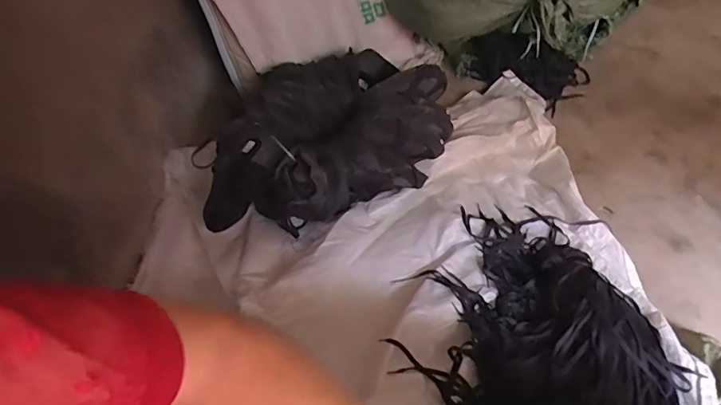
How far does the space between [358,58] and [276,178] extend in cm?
44.7

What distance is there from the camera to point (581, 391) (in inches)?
27.94

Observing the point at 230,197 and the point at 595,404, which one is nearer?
the point at 595,404

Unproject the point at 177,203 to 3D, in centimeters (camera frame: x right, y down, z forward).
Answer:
(-40.4, 0.3, 109.9)

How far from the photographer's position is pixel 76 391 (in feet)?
0.753

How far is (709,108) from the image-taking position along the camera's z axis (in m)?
1.244

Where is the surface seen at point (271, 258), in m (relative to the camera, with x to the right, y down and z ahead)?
(-0.188, 0.119, 1.054)

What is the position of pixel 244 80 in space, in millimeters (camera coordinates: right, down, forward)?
(-348, -364, 1492)

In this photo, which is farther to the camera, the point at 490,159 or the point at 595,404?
the point at 490,159

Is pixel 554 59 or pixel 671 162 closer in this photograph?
pixel 671 162

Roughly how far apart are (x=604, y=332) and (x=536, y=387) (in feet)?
0.430

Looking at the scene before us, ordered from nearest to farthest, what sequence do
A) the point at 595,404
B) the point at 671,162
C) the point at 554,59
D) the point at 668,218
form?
the point at 595,404
the point at 668,218
the point at 671,162
the point at 554,59

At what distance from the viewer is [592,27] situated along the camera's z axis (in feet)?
4.800

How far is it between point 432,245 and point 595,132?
579 mm

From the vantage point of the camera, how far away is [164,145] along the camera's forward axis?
3.894 ft

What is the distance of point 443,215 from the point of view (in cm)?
104.6

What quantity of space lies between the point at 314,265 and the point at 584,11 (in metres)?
0.874

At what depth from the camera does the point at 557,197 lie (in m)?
1.087

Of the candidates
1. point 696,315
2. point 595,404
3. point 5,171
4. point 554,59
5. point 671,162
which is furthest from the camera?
point 554,59

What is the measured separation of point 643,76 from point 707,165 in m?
0.437

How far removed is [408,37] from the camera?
1.597 meters

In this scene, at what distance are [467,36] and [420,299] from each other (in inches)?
33.34

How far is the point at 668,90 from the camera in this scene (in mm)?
1503
